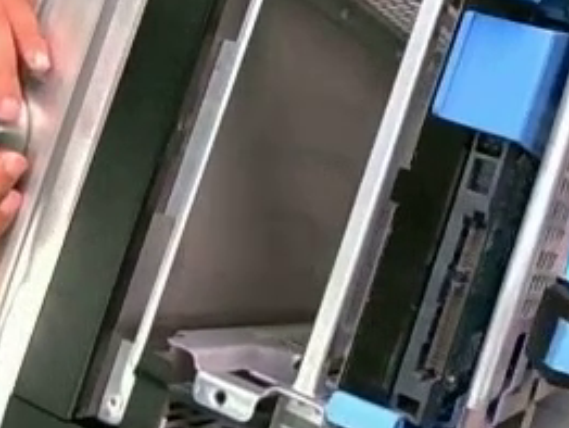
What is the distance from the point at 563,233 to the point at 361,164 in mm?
132

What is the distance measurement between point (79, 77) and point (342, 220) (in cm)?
18.2

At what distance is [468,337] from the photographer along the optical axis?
7.85 inches

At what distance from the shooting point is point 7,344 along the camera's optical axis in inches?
17.96

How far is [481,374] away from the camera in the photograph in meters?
0.197

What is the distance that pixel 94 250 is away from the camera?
215mm

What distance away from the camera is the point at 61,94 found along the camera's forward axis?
0.460 meters

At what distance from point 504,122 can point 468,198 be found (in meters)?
0.020

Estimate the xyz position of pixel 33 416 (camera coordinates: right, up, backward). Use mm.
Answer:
(-58, -47, -219)

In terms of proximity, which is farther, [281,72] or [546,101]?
[281,72]

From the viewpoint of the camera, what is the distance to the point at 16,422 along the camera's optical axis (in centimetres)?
22.0

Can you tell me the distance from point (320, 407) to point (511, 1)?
0.104m

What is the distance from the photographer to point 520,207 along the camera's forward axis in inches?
7.99

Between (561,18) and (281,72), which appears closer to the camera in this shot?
(561,18)

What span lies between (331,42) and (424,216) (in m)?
0.117

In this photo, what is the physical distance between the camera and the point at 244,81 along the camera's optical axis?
0.254 m

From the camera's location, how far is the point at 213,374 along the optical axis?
0.716 feet

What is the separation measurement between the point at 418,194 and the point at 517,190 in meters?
0.024

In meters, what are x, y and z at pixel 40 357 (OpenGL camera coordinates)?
(-0.057, -0.034, -0.219)

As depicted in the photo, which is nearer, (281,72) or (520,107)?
(520,107)

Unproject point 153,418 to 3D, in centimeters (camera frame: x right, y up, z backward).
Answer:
(-2.9, -4.7, -20.9)
